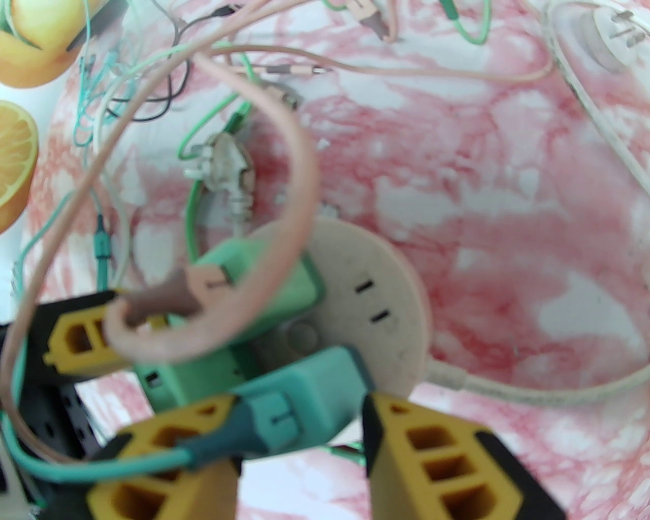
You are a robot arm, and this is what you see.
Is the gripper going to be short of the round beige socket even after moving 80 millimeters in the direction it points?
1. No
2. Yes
1. No
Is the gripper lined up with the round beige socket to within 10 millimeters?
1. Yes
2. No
2. No
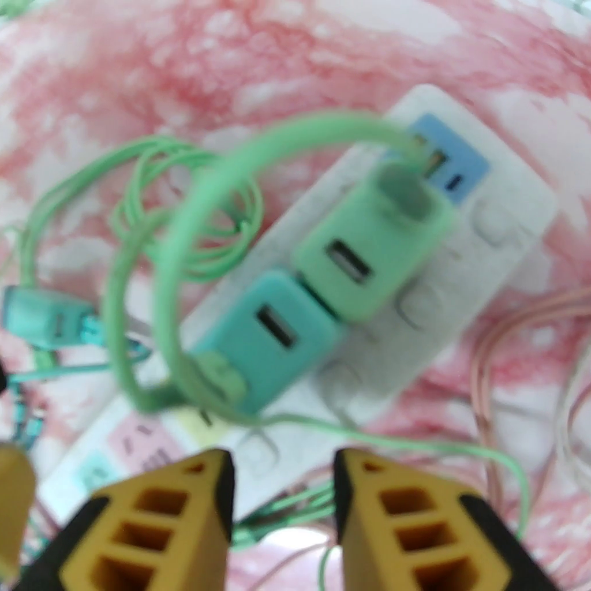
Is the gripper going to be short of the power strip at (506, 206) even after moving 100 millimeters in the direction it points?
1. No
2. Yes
1. No
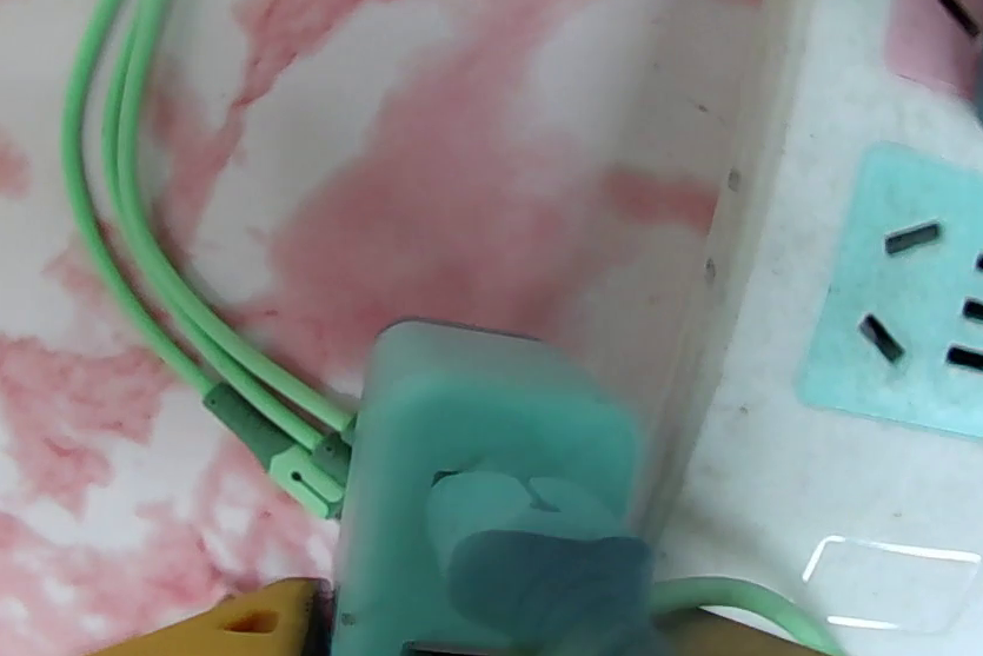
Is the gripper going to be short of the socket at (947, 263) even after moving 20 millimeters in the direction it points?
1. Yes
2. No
2. No
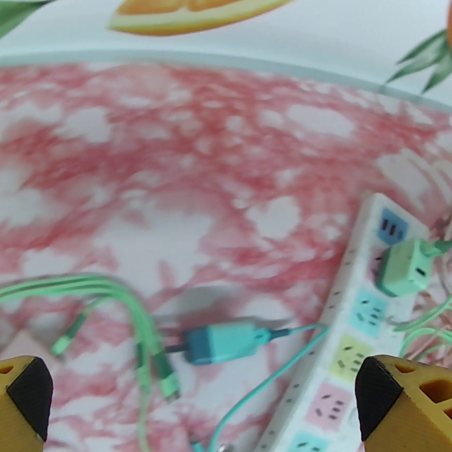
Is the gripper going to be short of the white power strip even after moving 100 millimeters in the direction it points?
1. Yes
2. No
2. No
